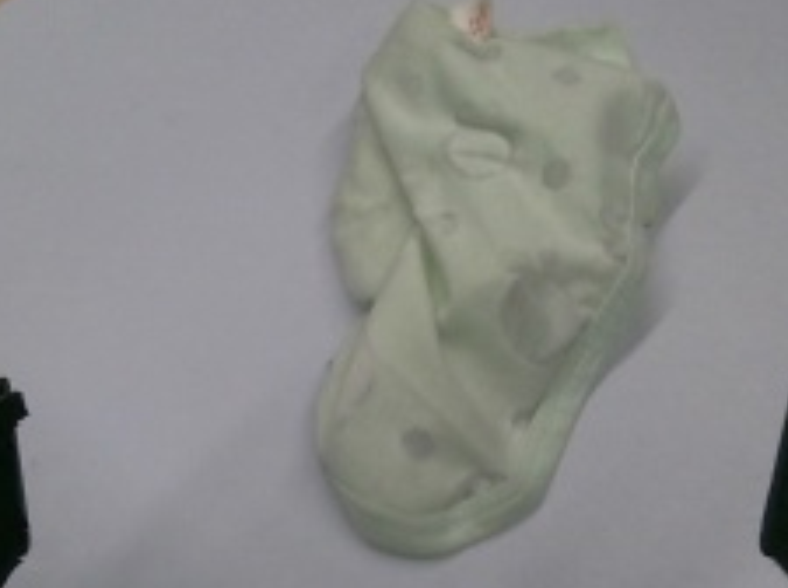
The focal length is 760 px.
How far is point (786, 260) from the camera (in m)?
0.233
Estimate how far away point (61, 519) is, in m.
0.226
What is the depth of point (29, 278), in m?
0.277
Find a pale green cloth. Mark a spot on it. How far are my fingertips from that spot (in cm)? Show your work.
Where the fingertips would meet: at (404, 405), depth ≈ 11.2 cm
Pale green cloth: at (513, 131), depth ≈ 22.6 cm
Ahead = object depth - fingertip depth = 22.6 - 11.2 = 11.4 cm
Right of the fingertips ≈ 4.3 cm
Down from the fingertips ≈ -8.0 cm
Straight-line distance = √(ahead² + right² + down²) = √(11.4² + 4.3² + (-8.0)²) = 14.6 cm
